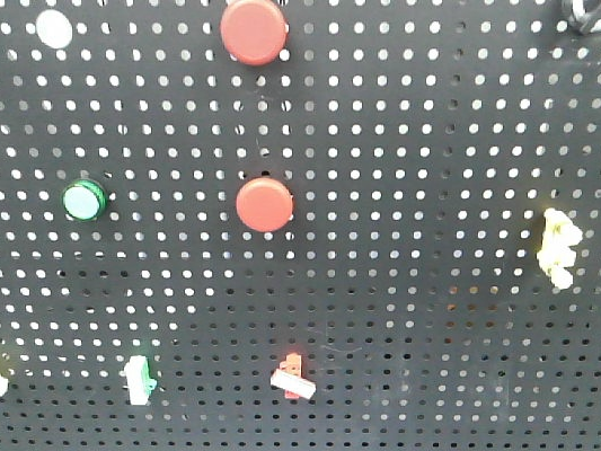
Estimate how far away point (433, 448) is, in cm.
50.3
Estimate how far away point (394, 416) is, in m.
0.48
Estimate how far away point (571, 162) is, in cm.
38.8
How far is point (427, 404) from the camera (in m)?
0.48
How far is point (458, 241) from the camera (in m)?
0.41
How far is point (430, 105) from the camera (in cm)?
36.8
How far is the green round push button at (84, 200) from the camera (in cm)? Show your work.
Endpoints: (62, 200), (107, 200)
Real span ≈ 3.2 cm
Span in the image = 107 − 62 = 45 px
Focal length ≈ 550 px
Depth = focal length × real span / span in the image = 550 × 3.2 / 45 = 39.1 cm
